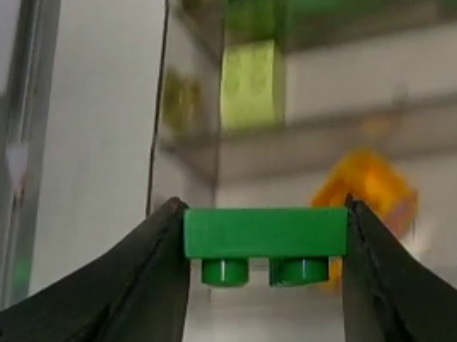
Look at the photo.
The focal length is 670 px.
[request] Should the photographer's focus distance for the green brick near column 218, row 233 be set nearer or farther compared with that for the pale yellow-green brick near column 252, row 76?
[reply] Nearer.
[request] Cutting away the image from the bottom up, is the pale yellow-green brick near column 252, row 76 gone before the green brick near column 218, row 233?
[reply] No.
